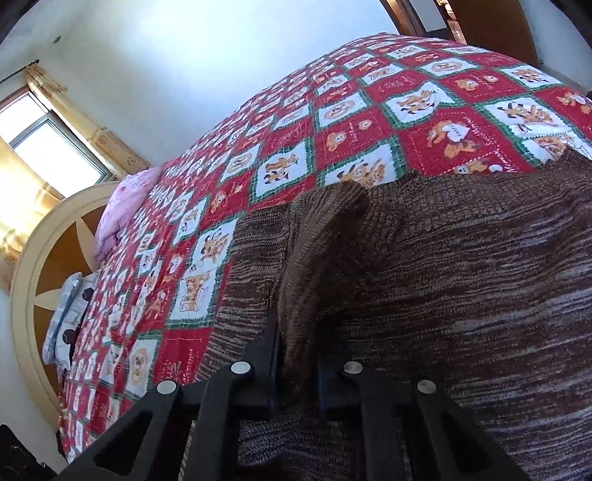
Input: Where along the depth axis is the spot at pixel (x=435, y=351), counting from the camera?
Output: 8.1 cm
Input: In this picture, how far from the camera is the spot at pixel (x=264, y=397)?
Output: 6.2 cm
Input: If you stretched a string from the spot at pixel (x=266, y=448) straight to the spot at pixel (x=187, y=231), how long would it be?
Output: 35.1 cm
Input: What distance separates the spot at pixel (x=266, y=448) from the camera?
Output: 8.5 cm
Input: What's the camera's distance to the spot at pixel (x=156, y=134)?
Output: 192.7 cm
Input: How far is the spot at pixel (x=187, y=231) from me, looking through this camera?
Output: 37.2 cm
